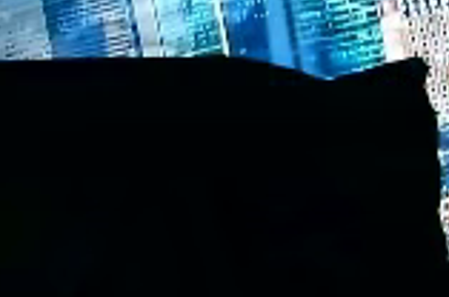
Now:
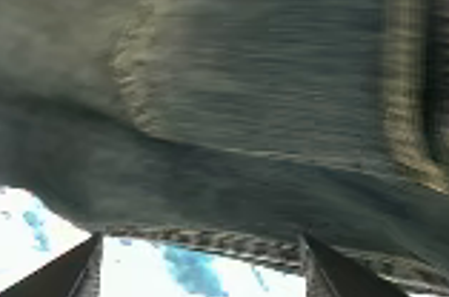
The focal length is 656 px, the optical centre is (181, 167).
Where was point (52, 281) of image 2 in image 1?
on the gripper
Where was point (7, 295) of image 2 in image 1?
on the gripper
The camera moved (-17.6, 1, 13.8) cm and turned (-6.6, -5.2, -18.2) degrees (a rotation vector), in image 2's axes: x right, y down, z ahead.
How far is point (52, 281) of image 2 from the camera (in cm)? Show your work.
In image 1: it moves with the camera, so can't triangulate
Estimated depth ≈ 13.5 cm
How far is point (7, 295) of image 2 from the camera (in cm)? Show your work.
In image 1: it moves with the camera, so can't triangulate
Estimated depth ≈ 12.5 cm
